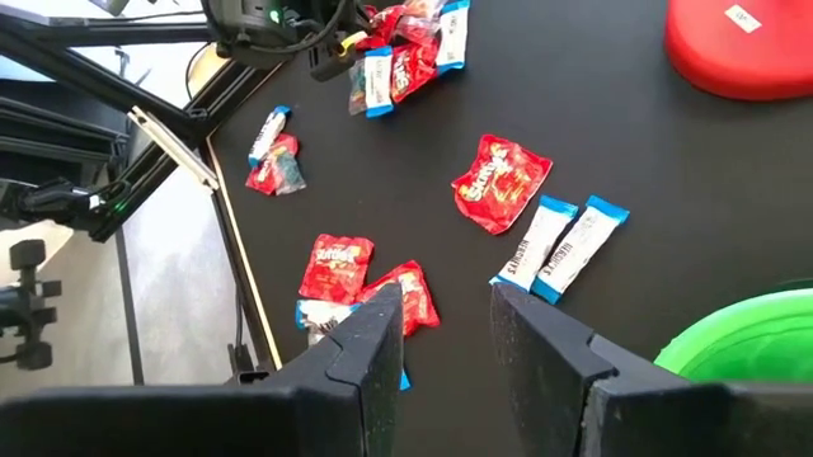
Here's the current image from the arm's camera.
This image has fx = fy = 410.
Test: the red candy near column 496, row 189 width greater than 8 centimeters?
No.
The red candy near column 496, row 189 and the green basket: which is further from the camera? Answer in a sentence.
I think the red candy.
